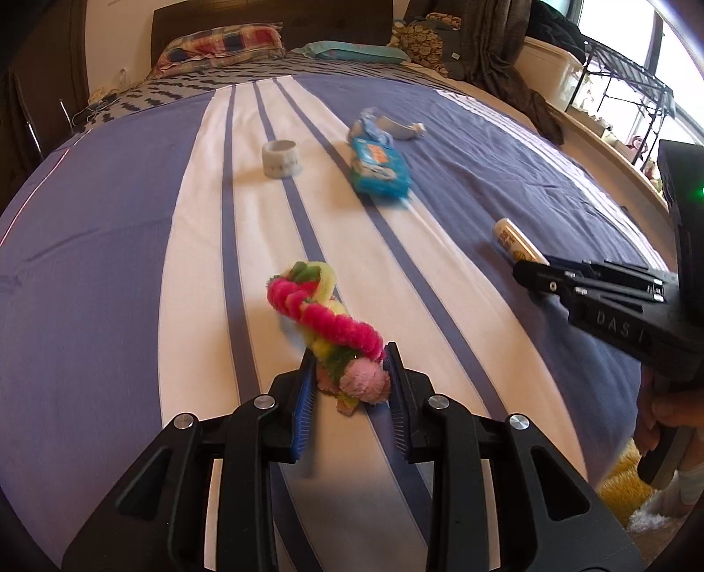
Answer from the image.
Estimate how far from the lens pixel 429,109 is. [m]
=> Around 0.451 m.
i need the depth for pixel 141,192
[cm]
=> Around 19.4 cm.
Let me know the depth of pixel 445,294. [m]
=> Around 0.152 m.
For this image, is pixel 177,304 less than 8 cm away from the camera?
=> No.
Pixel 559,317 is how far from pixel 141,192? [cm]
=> Around 37.2 cm.
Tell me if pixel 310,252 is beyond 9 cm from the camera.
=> Yes.
